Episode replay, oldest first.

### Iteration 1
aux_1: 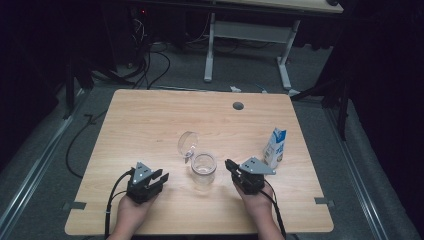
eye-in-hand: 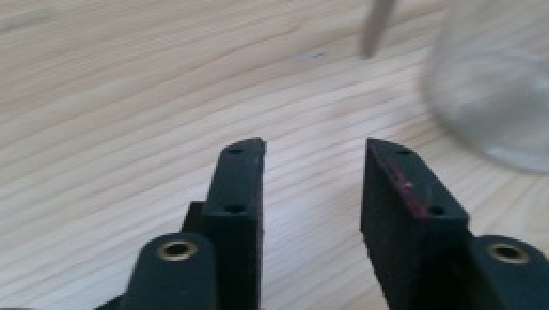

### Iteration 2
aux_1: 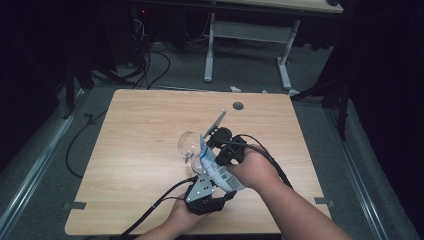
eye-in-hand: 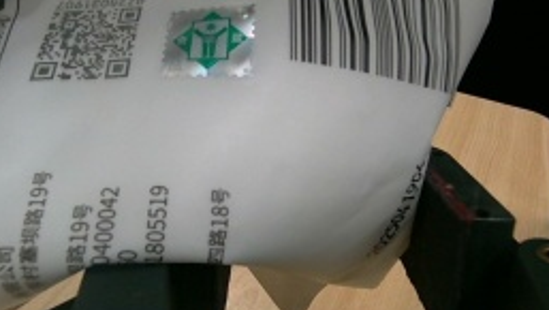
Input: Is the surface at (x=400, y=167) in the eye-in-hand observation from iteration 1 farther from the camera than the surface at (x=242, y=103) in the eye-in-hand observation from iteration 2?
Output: Yep.
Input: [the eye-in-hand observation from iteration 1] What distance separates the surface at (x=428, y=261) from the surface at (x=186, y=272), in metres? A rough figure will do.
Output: 0.04
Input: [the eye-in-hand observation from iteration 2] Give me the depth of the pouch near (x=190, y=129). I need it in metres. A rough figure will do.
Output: 0.07
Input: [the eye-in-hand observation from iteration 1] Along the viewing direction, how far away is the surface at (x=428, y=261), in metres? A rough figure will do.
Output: 0.08
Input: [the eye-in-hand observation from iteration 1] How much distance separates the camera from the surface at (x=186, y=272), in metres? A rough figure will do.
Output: 0.06
